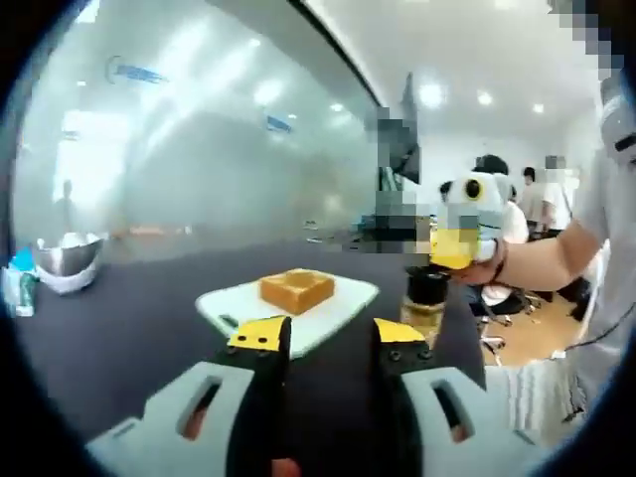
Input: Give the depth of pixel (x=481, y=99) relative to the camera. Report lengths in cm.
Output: It's roughly 150.2 cm from the lens.
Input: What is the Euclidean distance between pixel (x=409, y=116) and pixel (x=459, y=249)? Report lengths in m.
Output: Best guess: 0.877 m.
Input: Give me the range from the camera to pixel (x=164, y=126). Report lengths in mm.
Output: The camera is 413 mm from pixel (x=164, y=126).
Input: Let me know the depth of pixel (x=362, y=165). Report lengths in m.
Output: The depth is 1.681 m.
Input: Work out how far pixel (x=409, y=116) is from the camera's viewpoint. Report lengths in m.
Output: 0.791 m.
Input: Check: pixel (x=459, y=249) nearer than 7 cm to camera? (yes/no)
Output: no
